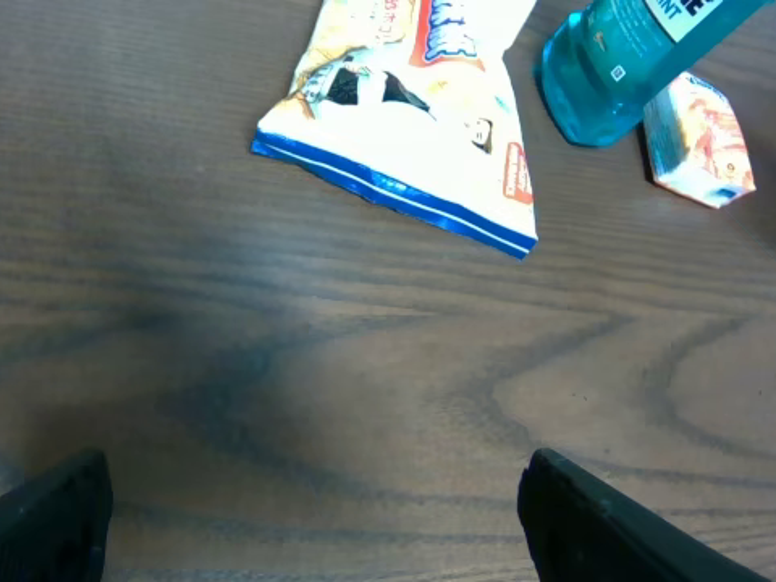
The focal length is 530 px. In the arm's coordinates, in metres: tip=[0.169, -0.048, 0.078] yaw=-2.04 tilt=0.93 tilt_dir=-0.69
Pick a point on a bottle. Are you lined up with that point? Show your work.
Bottle: at (626, 42)
Where the gripper would land if lowered straight down: (230, 505)
Gap right in the picture ≈ 0.172 m
Gap up in the picture ≈ 0.213 m
Picture right, in the arm's axes = (cos(yaw), sin(yaw)) = (cos(-2.04), sin(-2.04)) = (-0.452, -0.892)
Picture up, in the arm's axes = (-sin(yaw), cos(yaw)) = (0.892, -0.452)
Move = gap right × picture right + gap up × picture up = 0.172 × (-0.452, -0.892) + 0.213 × (0.892, -0.452) = (0.112, -0.250) m
New position = tip + move = (0.169, -0.048) + (0.112, -0.250) = (0.281, -0.298) m
Length of the move = √(0.112² + (-0.250)²) = 0.274 m
Lined up (within 0.02 m)? 0.274 ≥ 0.02, so no
